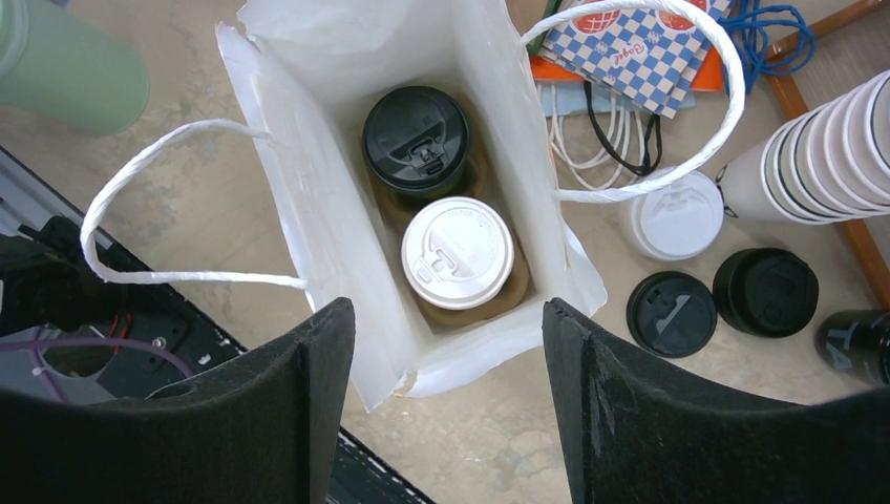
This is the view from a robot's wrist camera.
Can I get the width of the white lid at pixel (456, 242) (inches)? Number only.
3.4

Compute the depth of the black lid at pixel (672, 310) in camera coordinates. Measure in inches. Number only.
18.1

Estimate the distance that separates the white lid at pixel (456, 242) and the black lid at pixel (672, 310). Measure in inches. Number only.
9.8

